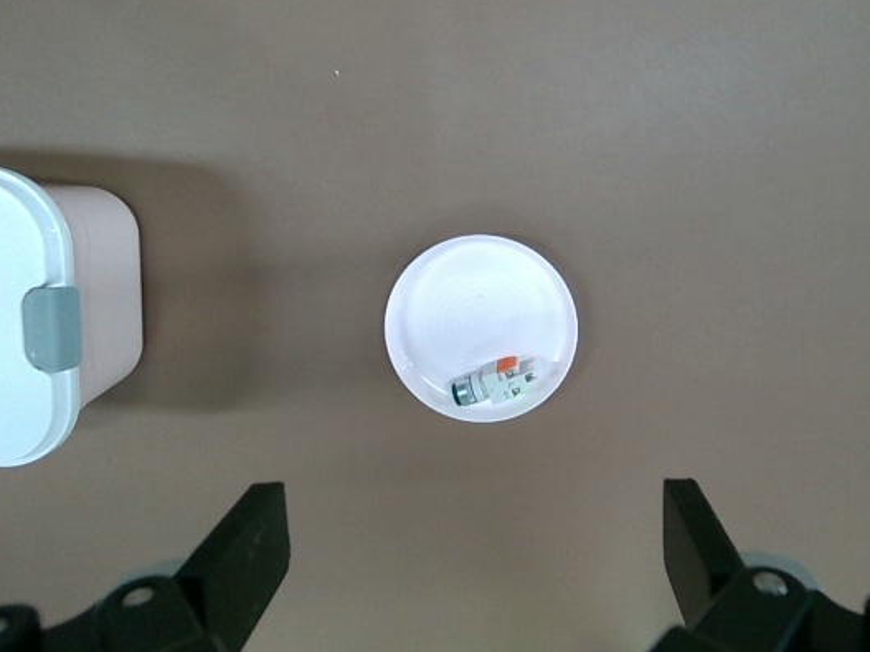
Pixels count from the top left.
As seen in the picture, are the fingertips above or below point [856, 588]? above
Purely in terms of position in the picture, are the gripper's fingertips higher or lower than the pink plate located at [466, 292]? lower
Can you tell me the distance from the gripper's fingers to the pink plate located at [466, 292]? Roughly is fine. 0.45 metres
